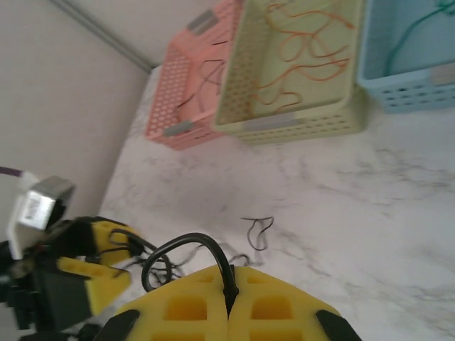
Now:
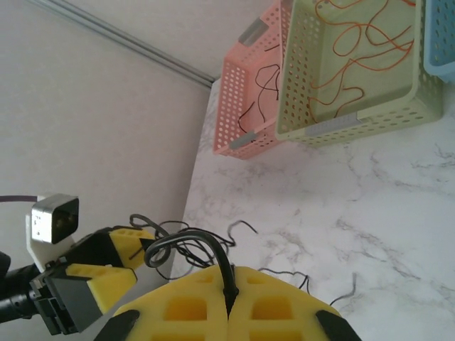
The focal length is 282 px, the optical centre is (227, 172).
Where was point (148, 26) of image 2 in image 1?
out of view
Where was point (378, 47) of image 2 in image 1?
[318, 60]
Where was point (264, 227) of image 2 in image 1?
[189, 221]
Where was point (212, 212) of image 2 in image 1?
[135, 202]
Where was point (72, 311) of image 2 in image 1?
moved
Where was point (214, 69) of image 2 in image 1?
[156, 54]
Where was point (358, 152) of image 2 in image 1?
[289, 154]
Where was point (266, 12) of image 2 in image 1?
[219, 5]
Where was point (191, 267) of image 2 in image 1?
hidden
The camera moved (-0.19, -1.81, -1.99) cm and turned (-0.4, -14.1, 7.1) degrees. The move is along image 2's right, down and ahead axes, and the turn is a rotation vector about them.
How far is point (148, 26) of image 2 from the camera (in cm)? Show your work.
Match in image 1: out of view, so can't triangulate
Depth ≈ 79.0 cm
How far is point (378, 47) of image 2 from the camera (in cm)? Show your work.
Match in image 1: (318, 60)
Lens distortion: small
Without the rotation = (318, 60) rotated by (0.4, 14.1, -7.1) degrees = (386, 28)
Parallax in y = 28 - 47 = -19 px
Pixels from centre = 28 - 172 = -144 px
Depth = (focal length × move down - pixels from centre × move ahead) / parallax = (282 × (-1.81) - (-144) × (-1.99)) / (-19) = (-510.42 - 286.56) / (-19) = -796.98 / (-19) = 41.9 cm
